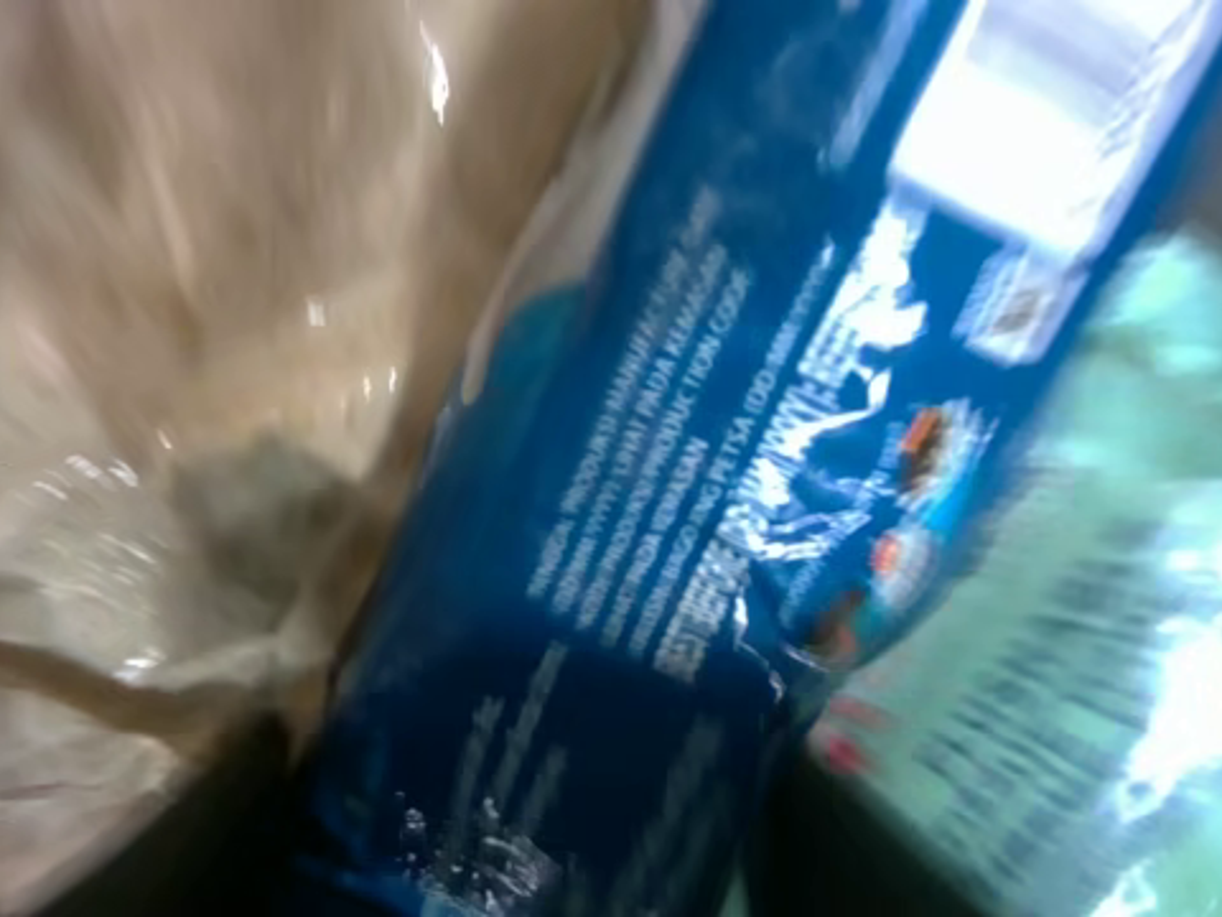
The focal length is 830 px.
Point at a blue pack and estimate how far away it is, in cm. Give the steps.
Location: (721, 457)
Edges: (514, 314), (958, 564)
Apparent span = √((958 − 514)² + (564 − 314)²) = 510 px
True span ≈ 4.1 cm
Distance from the camera = focal length × true span / apparent span = 830 × 4.1 / 510 = 6.7 cm
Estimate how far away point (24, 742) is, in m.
0.085
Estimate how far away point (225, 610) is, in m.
0.089
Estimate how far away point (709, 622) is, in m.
0.064
